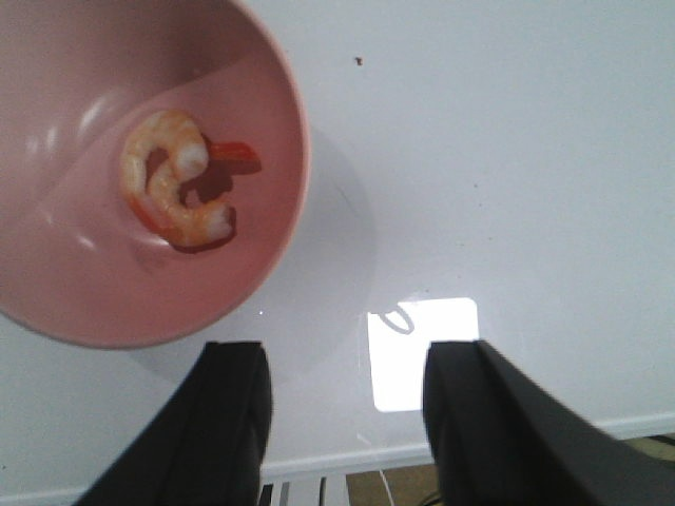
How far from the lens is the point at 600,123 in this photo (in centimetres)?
24.1

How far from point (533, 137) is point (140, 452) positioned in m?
0.22

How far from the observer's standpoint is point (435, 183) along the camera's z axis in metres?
0.24

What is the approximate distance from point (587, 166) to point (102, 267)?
219 millimetres

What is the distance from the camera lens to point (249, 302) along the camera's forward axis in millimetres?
238

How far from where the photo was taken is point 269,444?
23.8cm

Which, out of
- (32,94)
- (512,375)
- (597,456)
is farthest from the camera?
(32,94)

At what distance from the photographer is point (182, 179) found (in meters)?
0.22

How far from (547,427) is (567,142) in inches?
7.61

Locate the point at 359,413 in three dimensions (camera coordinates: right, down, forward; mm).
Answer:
(8, 79, 239)

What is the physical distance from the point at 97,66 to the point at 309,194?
0.337 feet

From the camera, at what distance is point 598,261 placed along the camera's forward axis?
0.24 metres

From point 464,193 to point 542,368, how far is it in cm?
8.9

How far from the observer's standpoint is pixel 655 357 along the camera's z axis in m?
0.24

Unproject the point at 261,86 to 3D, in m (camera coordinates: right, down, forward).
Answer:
(-0.031, -0.059, 0.196)

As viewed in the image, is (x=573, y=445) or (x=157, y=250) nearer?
(x=573, y=445)

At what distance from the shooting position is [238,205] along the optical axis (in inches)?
8.59

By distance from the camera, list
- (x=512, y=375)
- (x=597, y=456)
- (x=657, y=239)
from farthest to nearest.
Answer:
(x=657, y=239) → (x=512, y=375) → (x=597, y=456)

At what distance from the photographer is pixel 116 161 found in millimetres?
223

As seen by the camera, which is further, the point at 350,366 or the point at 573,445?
the point at 350,366

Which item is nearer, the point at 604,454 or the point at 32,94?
the point at 604,454

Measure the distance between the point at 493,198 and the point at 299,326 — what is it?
0.11m

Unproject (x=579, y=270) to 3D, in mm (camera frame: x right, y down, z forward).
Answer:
(110, 13, 241)
